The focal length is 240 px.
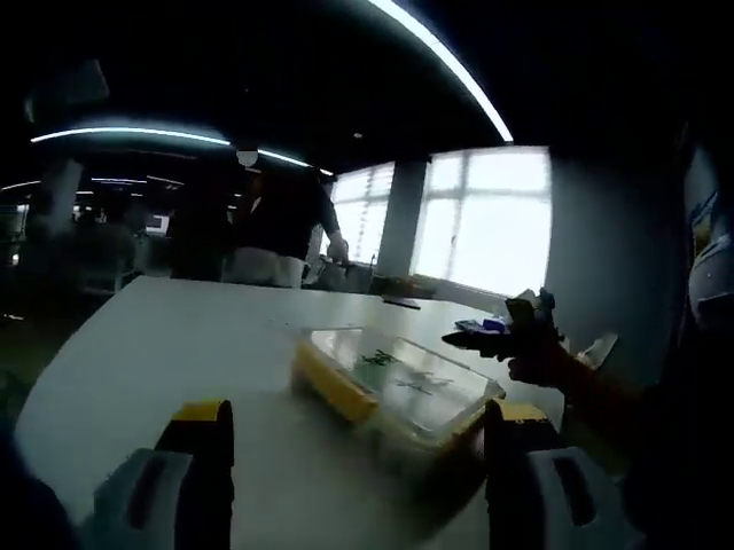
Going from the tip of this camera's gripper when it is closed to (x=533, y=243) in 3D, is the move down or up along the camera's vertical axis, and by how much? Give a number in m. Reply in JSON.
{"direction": "up", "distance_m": 0.518}

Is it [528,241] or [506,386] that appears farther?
[528,241]

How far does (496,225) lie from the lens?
2317 millimetres

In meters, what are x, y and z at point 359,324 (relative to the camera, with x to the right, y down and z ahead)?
(-0.011, 0.108, 0.742)

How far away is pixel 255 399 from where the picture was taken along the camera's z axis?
26.6cm

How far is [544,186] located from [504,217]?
2.006 ft

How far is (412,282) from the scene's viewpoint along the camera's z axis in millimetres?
2976

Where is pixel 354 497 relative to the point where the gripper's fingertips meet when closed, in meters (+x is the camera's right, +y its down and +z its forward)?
(-0.004, 0.128, 0.026)

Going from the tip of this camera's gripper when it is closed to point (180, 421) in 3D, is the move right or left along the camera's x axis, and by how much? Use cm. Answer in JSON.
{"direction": "left", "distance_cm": 7.1}

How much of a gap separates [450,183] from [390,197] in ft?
3.474

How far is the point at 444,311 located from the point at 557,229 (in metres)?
1.634

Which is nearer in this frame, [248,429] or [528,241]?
[248,429]

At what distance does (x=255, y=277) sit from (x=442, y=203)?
2.560m

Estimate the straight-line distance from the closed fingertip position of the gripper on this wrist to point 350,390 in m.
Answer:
0.089

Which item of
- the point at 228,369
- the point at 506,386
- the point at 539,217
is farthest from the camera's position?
the point at 539,217

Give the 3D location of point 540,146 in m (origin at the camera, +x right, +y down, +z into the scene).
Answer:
(1.969, -1.595, 1.779)

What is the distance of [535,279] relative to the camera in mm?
1964

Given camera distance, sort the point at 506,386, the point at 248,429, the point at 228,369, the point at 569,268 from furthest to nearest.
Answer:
the point at 569,268, the point at 506,386, the point at 228,369, the point at 248,429

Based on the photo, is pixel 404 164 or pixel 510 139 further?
pixel 404 164

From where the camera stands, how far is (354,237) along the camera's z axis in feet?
13.948

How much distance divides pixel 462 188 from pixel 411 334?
102.15 inches

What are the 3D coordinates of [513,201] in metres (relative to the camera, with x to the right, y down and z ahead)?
(1.628, -0.963, 2.135)

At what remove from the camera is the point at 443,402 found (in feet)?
0.628

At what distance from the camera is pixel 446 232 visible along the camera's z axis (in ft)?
9.274

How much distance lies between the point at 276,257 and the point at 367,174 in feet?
11.426

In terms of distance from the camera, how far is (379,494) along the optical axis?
158 mm

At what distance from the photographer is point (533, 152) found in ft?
6.125
